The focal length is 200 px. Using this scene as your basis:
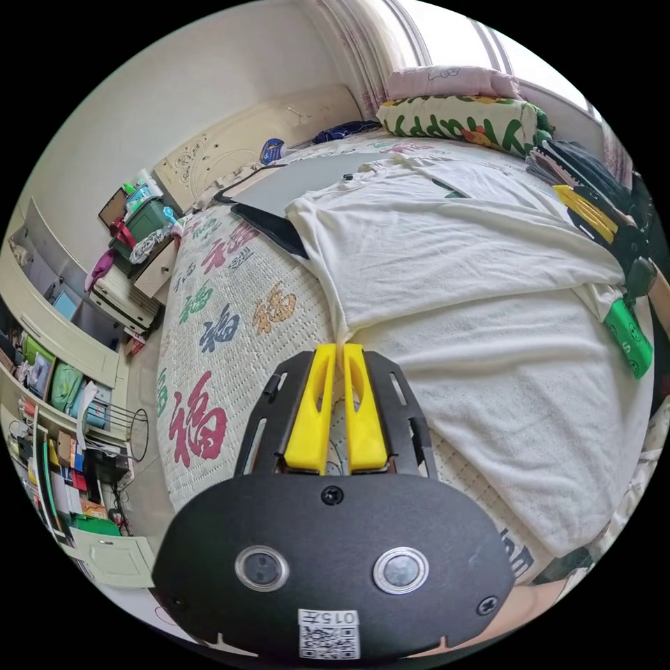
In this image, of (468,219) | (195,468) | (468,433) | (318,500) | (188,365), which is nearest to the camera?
(318,500)

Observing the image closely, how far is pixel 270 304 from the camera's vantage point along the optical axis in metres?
0.28

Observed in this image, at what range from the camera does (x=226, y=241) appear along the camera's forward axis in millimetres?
530

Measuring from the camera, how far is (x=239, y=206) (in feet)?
2.26

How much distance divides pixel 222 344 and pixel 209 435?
144 mm

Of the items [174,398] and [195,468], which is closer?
[195,468]

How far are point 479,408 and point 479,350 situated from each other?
0.05 meters

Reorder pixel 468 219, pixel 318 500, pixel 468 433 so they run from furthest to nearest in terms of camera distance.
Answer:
1. pixel 468 219
2. pixel 468 433
3. pixel 318 500

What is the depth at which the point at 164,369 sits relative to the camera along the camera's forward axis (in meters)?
0.32

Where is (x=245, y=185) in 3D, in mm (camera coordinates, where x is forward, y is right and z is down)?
(1040, -659, -1117)

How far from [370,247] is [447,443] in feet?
0.84

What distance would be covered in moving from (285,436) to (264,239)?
0.45 meters

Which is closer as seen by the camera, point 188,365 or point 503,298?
point 503,298

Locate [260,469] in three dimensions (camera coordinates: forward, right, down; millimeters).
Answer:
(56, -27, 44)

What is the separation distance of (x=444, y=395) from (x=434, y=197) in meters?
0.35

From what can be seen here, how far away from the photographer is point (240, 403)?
22.4 cm

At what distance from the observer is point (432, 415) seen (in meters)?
0.15

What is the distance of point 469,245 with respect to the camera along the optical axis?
8.24 inches

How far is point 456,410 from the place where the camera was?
146mm

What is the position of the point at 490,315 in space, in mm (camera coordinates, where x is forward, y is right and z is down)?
(163, 157, -26)

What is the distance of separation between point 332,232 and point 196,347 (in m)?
0.32

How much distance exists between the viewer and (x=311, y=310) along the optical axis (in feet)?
0.83

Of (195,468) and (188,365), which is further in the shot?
(188,365)
